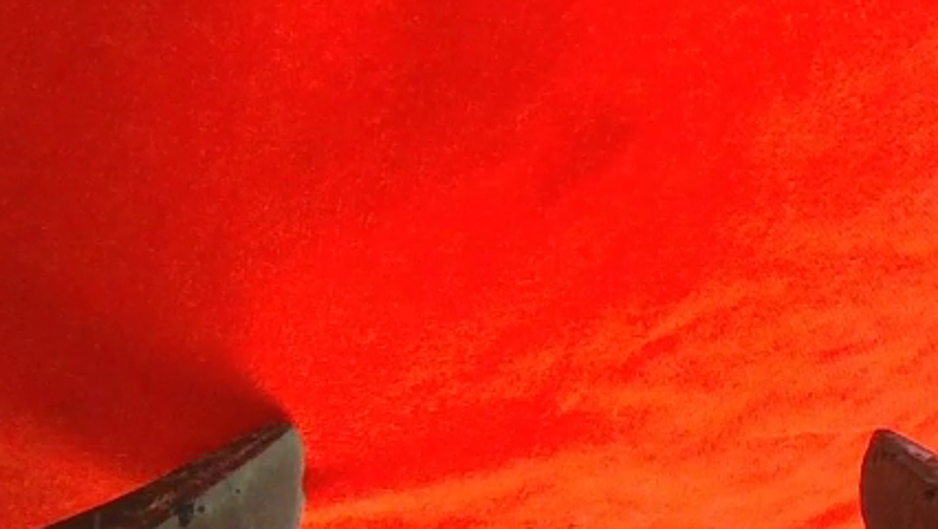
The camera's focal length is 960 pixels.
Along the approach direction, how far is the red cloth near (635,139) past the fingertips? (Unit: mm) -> 37
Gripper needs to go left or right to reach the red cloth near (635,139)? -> right
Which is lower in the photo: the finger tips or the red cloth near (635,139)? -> the finger tips
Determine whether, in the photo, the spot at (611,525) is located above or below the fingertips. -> below
